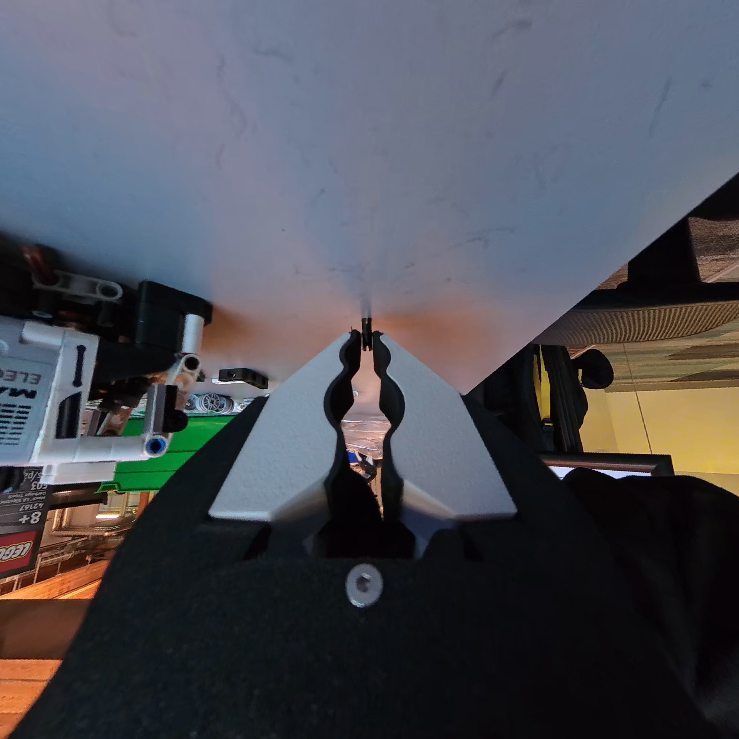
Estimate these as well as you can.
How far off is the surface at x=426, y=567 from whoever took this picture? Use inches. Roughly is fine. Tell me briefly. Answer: The surface at x=426, y=567 has a depth from the camera of 2 inches.
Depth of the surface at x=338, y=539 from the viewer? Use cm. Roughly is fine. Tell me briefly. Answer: The surface at x=338, y=539 lies at roughly 14 centimetres from the camera.
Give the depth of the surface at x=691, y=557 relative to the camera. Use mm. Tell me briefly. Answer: The surface at x=691, y=557 has a depth from the camera of 189 millimetres.
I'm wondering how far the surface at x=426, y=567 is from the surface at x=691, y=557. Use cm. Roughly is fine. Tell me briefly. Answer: Measured point to point, the surface at x=691, y=557 and the surface at x=426, y=567 are 25 centimetres apart.
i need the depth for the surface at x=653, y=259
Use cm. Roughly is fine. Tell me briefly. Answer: Seen from the camera, the surface at x=653, y=259 lies at a depth of 29 centimetres.
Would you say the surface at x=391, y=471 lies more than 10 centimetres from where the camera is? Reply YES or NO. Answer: NO
